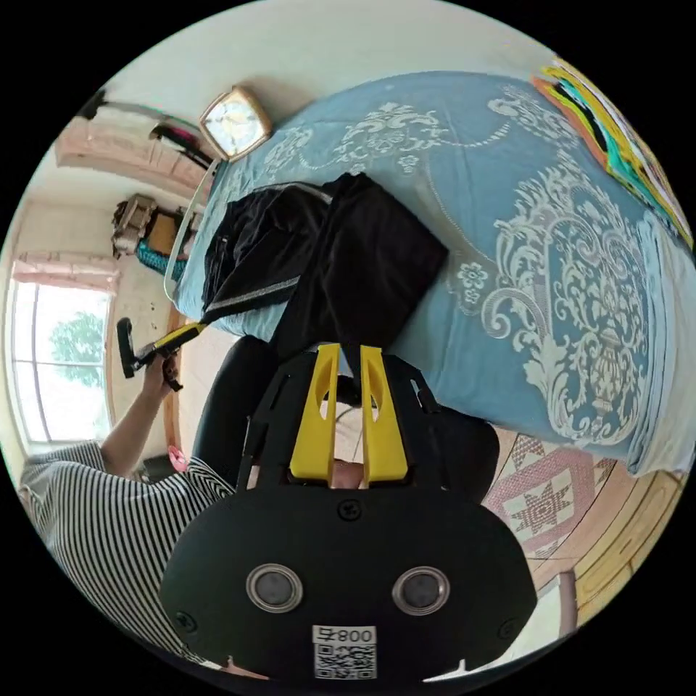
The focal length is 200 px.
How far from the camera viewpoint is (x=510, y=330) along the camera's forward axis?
186mm

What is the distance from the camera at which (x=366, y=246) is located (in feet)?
0.869

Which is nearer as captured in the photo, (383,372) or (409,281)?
(383,372)

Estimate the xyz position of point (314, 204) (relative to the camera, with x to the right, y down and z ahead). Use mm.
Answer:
(-68, -276, 310)

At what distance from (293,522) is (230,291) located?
0.439 meters

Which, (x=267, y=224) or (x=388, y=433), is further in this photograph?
(x=267, y=224)

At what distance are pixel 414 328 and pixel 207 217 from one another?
39.16 inches

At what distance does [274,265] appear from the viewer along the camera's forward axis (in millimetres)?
354

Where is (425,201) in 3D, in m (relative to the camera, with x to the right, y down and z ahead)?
(0.110, -0.226, 0.238)

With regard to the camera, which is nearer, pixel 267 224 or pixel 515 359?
pixel 515 359

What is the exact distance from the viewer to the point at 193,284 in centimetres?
61.8

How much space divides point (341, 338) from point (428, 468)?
0.220 m

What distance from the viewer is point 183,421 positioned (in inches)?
86.00

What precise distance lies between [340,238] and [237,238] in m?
0.364

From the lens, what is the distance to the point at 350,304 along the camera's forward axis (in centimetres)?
26.8

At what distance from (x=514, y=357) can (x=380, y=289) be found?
7.18 inches

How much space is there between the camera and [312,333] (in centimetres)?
30.1

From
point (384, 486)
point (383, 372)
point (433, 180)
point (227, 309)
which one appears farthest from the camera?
point (227, 309)

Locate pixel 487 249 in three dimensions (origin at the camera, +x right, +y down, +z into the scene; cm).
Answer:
(16.9, -13.1, 19.9)

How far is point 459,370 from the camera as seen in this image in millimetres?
213

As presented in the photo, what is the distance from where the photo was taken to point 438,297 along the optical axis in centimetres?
22.7

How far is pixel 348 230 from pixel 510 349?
0.272m

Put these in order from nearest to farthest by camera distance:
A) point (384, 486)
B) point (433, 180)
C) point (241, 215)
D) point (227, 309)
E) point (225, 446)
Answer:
point (384, 486), point (433, 180), point (225, 446), point (227, 309), point (241, 215)
